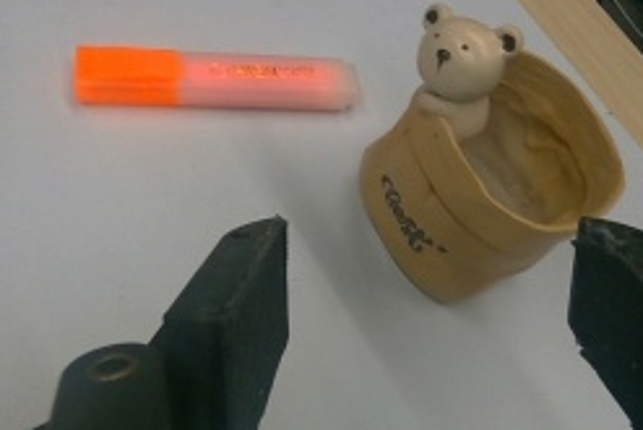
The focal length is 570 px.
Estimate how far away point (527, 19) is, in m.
0.35
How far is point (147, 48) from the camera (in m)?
0.24
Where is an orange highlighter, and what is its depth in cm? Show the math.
Location: (126, 76)
Edges: (75, 73), (356, 86)
Apparent size = sqrt((356 - 75)^2 + (86 - 73)^2) = 281 px
Actual size: about 11.7 cm
Distance = focal length * actual size / apparent size = 570 * 11.7 / 281 = 23.7 cm
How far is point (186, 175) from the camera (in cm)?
23.2
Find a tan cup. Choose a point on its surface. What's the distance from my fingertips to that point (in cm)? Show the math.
Where the fingertips would meet: at (423, 258), depth: about 11.2 cm
Tan cup: at (475, 204), depth: about 18.2 cm
Forward = object depth - fingertip depth = 18.2 - 11.2 = 7.0 cm
Right of the fingertips: about 2.2 cm
Down from the fingertips: about -1.3 cm
Distance = sqrt(forward^2 + right^2 + down^2) = sqrt(7.0^2 + 2.2^2 + (-1.3)^2) = 7.5 cm
